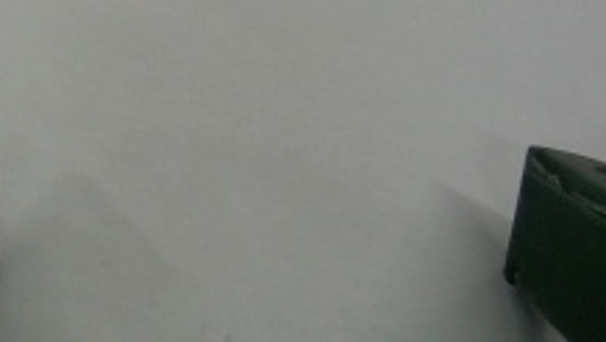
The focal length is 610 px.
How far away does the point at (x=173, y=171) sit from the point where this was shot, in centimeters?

10.6 centimeters

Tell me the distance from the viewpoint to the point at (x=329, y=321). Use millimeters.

100 millimeters

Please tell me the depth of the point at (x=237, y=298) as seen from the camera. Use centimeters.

9.9 centimeters

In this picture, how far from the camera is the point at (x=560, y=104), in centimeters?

12.6 centimeters

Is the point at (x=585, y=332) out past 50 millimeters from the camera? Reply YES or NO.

YES

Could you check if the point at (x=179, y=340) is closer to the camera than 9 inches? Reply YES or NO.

YES

